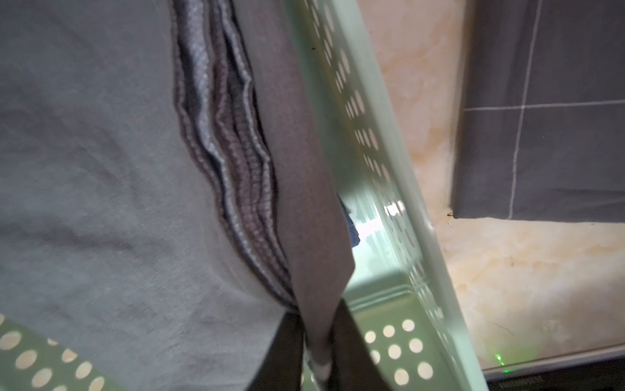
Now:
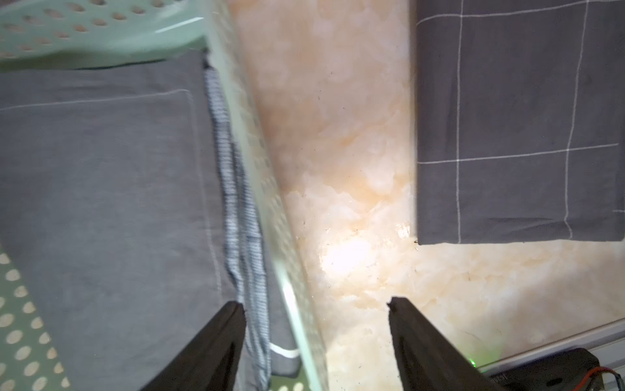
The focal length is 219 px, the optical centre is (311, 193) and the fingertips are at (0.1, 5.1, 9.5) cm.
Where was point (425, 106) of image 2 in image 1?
[486, 28]
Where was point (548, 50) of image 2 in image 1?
out of view
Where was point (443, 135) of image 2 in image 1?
[507, 68]
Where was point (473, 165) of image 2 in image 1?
[544, 115]
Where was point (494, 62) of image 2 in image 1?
out of view
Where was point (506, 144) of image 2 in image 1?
[600, 84]
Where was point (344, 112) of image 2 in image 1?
[372, 38]
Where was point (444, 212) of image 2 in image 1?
[495, 177]
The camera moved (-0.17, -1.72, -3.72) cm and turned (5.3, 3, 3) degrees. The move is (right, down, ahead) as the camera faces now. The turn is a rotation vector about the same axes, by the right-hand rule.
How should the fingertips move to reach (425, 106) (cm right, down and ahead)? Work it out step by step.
In image 1: (486, 28)
Lens distortion: small
Corrected for the turn = (486, 28) rotated by (-5.3, -3, -3) degrees = (451, 55)
Disparity in y = 55 - 106 = -51 px
Pixels from centre = 55 - 193 = -138 px
Depth = (focal length × move down - pixels from centre × move ahead) / disparity = (219 × (-1.72) - (-138) × (-3.72)) / (-51) = (-376.68 - 513.36) / (-51) = -890.04 / (-51) = 17.5 cm
Right of the camera ≈ 9.1 cm
Down from the camera ≈ -6.5 cm
From the fingertips = (right, down, depth) - fingertips = (9.1, -6.5, 17.5) - (0.1, 5.1, 9.5) = (9.0, -11.6, 8.0) cm
Would the fingertips close on that exact spot? no
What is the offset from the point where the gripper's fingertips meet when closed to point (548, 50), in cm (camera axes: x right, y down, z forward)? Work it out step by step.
In image 1: out of view, so can't triangulate
Depth by eye ≈ 16.5 cm
Right of the camera ≈ 17.9 cm
Down from the camera ≈ -10.1 cm
From the fingertips = (right, down, depth) - fingertips = (17.9, -10.1, 16.5) - (0.1, 5.1, 9.5) = (17.8, -15.2, 7.0) cm
Would the fingertips close on that exact spot? no
